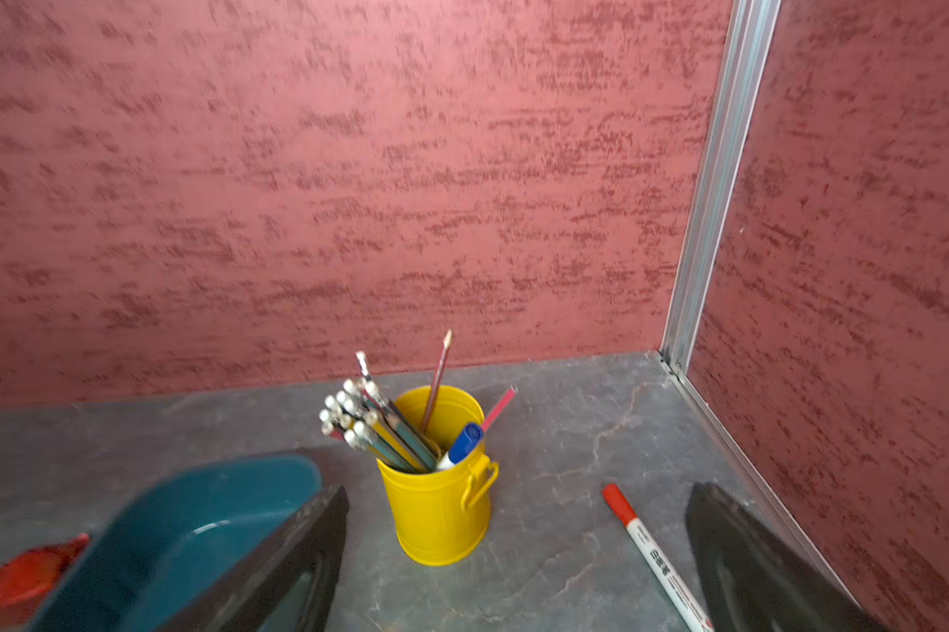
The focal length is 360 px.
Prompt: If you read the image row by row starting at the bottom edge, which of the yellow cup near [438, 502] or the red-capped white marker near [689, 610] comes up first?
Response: the red-capped white marker

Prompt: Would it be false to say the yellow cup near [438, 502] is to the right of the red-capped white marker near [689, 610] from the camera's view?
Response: yes

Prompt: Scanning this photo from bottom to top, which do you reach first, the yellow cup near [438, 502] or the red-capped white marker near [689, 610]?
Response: the red-capped white marker

